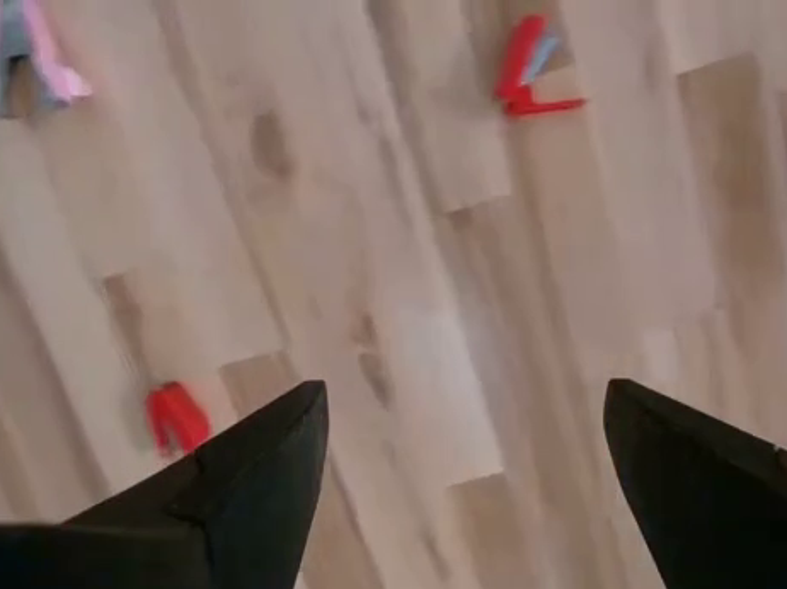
Give the fingertip-relative position of the pink staple remover, gripper frame.
A) 8.1 inches to the left, 3.3 inches down, 7.6 inches forward B) 8.1 inches to the left, 3.3 inches up, 7.6 inches forward C) 8.1 inches to the right, 3.3 inches down, 7.6 inches forward D) 8.1 inches to the right, 3.3 inches up, 7.6 inches forward
Answer: B)
